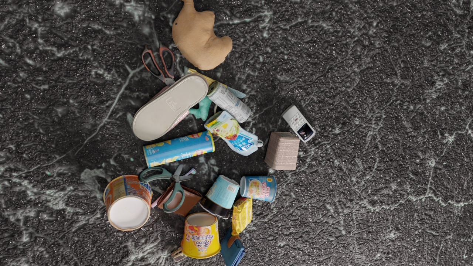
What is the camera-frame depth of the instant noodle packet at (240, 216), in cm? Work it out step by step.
Edge pixels: (241, 197), (239, 233)
Actual size across the view ≈ 13.1 cm
Size in pixels = √((241 − 239)² + (233 − 197)²) = 36 px
Focal length ≈ 340 px
Depth = focal length × actual size ÷ size in pixels = 340 × 13.1 ÷ 36 = 123.7 cm
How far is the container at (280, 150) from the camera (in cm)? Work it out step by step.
Edge pixels: (281, 131), (281, 170)
Actual size across the view ≈ 13.1 cm
Size in pixels = 170 − 131 = 39 px
Depth = focal length × actual size ÷ size in pixels = 340 × 13.1 ÷ 39 = 114.2 cm
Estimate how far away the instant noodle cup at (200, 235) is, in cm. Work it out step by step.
Edge pixels: (200, 212), (200, 258)
Actual size across the view ≈ 15.9 cm
Size in pixels = 258 − 212 = 46 px
Depth = focal length × actual size ÷ size in pixels = 340 × 15.9 ÷ 46 = 117.5 cm
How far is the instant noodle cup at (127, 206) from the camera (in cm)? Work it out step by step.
Edge pixels: (128, 174), (128, 230)
Actual size across the view ≈ 17.3 cm
Size in pixels = 230 − 174 = 56 px
Depth = focal length × actual size ÷ size in pixels = 340 × 17.3 ÷ 56 = 105.0 cm
